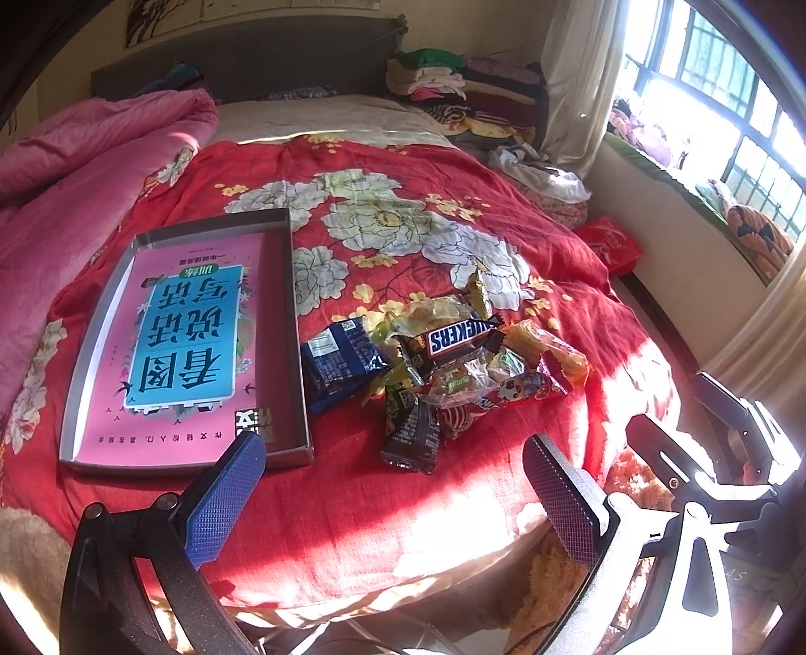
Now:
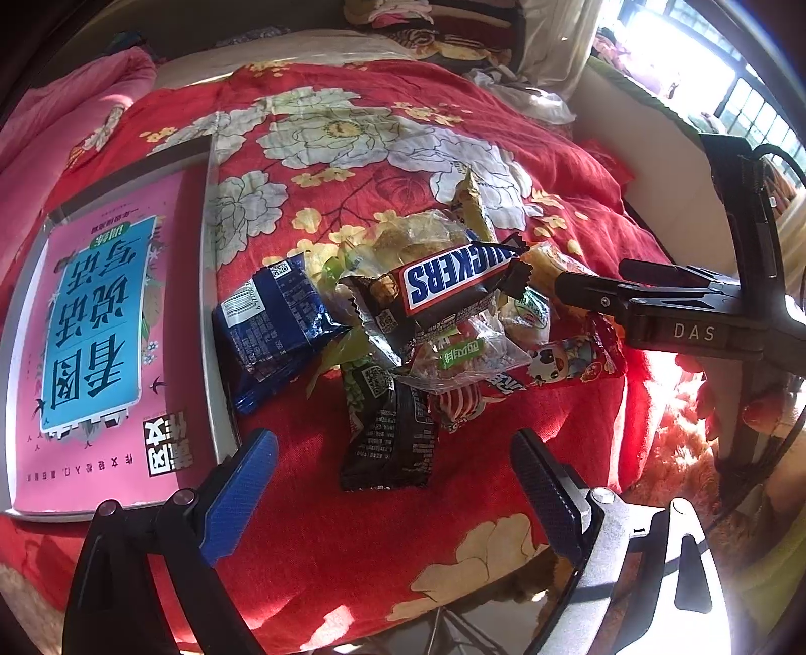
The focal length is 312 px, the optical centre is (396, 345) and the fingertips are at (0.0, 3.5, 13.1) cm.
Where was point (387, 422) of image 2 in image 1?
[412, 422]
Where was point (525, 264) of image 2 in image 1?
[500, 332]
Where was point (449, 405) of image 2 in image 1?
[450, 419]
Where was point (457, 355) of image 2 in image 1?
[456, 384]
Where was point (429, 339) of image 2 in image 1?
[440, 374]
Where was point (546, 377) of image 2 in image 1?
[510, 397]
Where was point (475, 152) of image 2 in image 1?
[487, 247]
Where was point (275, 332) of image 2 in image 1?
[345, 363]
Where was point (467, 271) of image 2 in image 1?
[463, 335]
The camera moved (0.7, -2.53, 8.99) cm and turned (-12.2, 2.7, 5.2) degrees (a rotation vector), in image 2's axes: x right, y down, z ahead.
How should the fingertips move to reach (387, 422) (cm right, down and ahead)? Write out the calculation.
In image 1: (412, 422)
Lens distortion: small
Without the rotation = (412, 422) rotated by (12.2, -2.7, -5.2) degrees = (401, 353)
Parallax in y = 353 - 422 = -69 px
Pixels from centre = 353 - 345 = 8 px
Depth = (focal length * move down - pixels from centre * move ahead) / parallax = (312 * (-2.53) - 8 * 8.99) / (-69) = (-789.36 - 71.92) / (-69) = -861.28 / (-69) = 12.5 cm
Right of the camera = (x - centre x) * depth / focal length = (387 - 396) * 12.5 / 312 = -0.4 cm
Down from the camera = (y - centre y) * depth / focal length = (422 - 345) * 12.5 / 312 = 3.1 cm
From the fingertips = (right, down, depth) - fingertips = (-0.4, 3.1, 12.5) - (0.0, 3.5, 13.1) = (-0.4, -0.4, -0.6) cm
Between the fingers? yes
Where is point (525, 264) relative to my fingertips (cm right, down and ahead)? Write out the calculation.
In image 1: (500, 332)
Lens distortion: too large to triangulate
Depth by eye: about 12.0 cm
Right of the camera: about 5.4 cm
Down from the camera: about -3.4 cm
From the fingertips = (right, down, depth) - fingertips = (5.4, -3.4, 12.0) - (0.0, 3.5, 13.1) = (5.4, -6.9, -1.1) cm
Between the fingers? no
